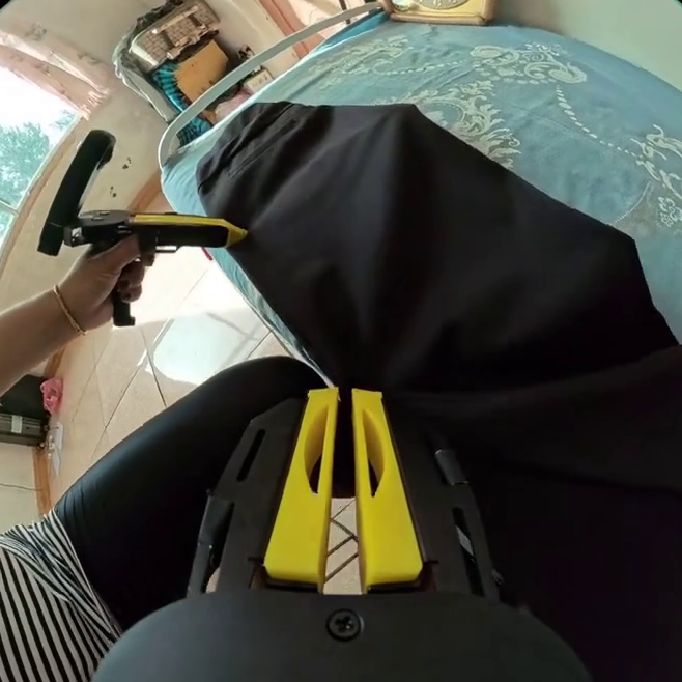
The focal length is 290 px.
How far back is the spot at (x=155, y=366) relative to the spot at (x=503, y=259), as seen by the camera (metres)? No need to be exact. Reply in plain English.
Answer: The additional distance from the camera to the spot at (x=155, y=366), beyond the spot at (x=503, y=259), is 1.3 metres.
What depth would a depth sensor at the camera report for the spot at (x=208, y=301) (metres)? No need to be exact. Reply in plain English.
Answer: In camera coordinates, the spot at (x=208, y=301) has a depth of 1.5 metres.
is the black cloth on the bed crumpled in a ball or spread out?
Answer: it's mostly spread out over the edge of the bed.
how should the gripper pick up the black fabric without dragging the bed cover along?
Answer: pinch just the black fabric near its edge and lift it gently, keeping the jaws clear of the bed cover.
Please tell me the depth of the spot at (x=219, y=321) as seen from the camera. Measure in metres. No need to be exact. Reply in plain English.
Answer: The distance from the camera to the spot at (x=219, y=321) is 1.4 metres.
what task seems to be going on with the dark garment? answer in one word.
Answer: folding
is the camera less than 0.8 metres away from the spot at (x=98, y=400)
True or false?
Answer: False
